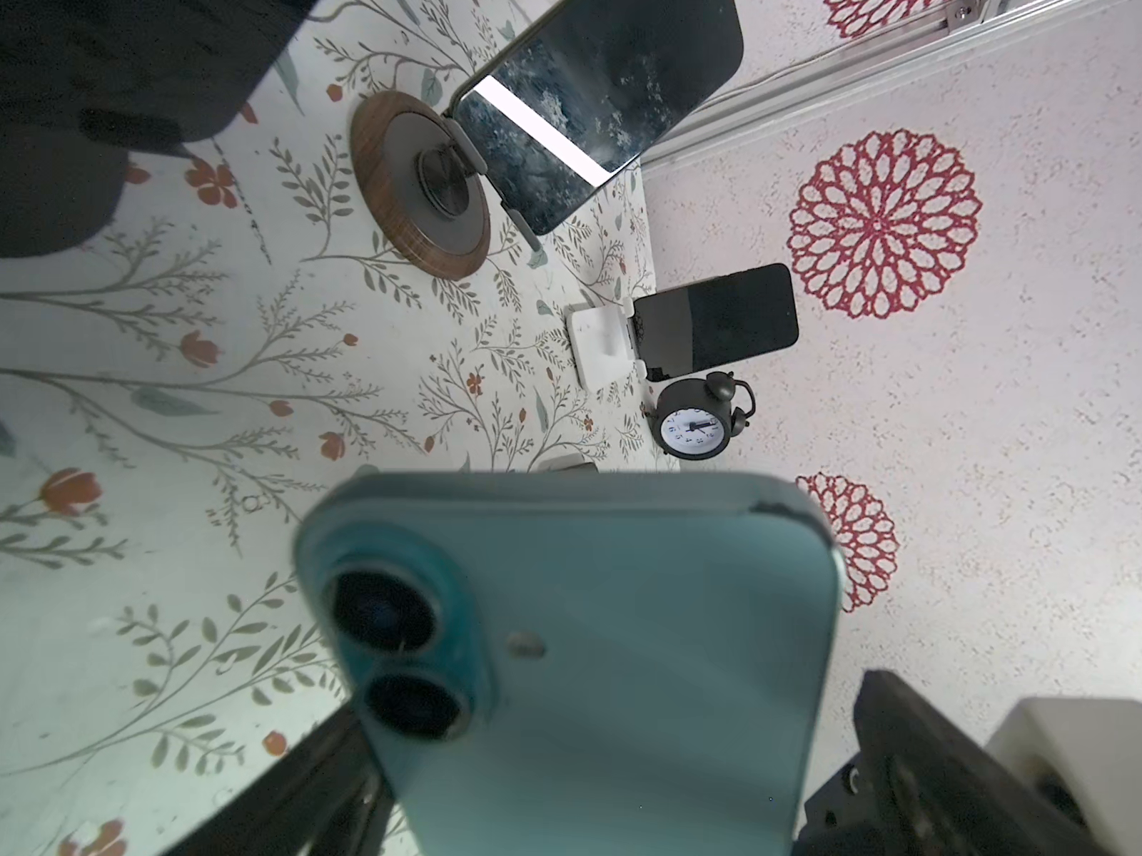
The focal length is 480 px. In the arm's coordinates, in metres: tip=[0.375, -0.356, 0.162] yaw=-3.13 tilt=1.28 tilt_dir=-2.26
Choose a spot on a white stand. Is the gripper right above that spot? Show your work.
White stand: at (602, 337)
Spot straight below the gripper: (187, 669)
Error right in the picture ~ 0.247 m
Error up in the picture ~ 0.241 m
Picture right, in the arm's axes = (cos(yaw), sin(yaw)) = (cos(-3.13), sin(-3.13)) = (-1.000, -0.012)
Picture up, in the arm's axes = (-sin(yaw), cos(yaw)) = (0.012, -1.000)
Move = error right * picture right + error up * picture up = 0.247 * (-1.000, -0.012) + 0.241 * (0.012, -1.000) = (-0.244, -0.244) m
Goal = tip + move = (0.375, -0.356) + (-0.244, -0.244) = (0.131, -0.600) m
Distance to move = sqrt((-0.244)**2 + (-0.244)**2) = 0.345 m
Lined up (within 0.02 m)? 0.345 >= 0.02, so no
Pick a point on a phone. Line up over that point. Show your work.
Phone: at (611, 66)
Spot straight below the gripper: (187, 669)
Error right in the picture ~ 0.044 m
Error up in the picture ~ 0.246 m
Picture right, in the arm's axes = (cos(yaw), sin(yaw)) = (cos(-3.13), sin(-3.13)) = (-1.000, -0.012)
Picture up, in the arm's axes = (-sin(yaw), cos(yaw)) = (0.012, -1.000)
Move = error right * picture right + error up * picture up = 0.044 * (-1.000, -0.012) + 0.246 * (0.012, -1.000) = (-0.041, -0.247) m
Goal = tip + move = (0.375, -0.356) + (-0.041, -0.247) = (0.334, -0.603) m
Distance to move = sqrt((-0.041)**2 + (-0.247)**2) = 0.250 m
Already lined up (within 0.02 m)? 0.250 >= 0.02, so no
